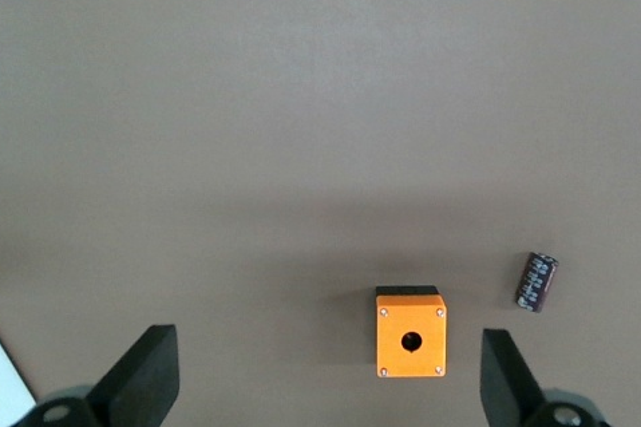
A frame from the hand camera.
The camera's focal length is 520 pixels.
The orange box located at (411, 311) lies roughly 39.1 cm from the fingertips.
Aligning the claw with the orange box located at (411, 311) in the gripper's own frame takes 5.8 cm right and 14.6 cm down.
